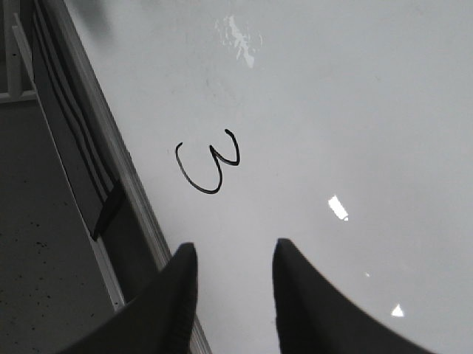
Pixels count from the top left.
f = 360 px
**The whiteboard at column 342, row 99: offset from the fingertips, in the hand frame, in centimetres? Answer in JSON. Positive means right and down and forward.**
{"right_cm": 9.1, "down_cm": -1.8, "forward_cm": 21.4}

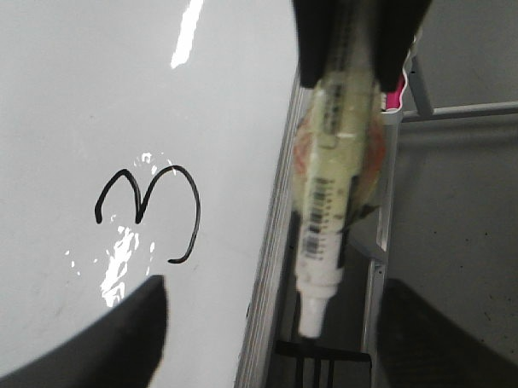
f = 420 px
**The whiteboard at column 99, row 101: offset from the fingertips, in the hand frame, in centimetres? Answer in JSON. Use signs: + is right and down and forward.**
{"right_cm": -10.9, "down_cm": -2.8, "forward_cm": 17.9}

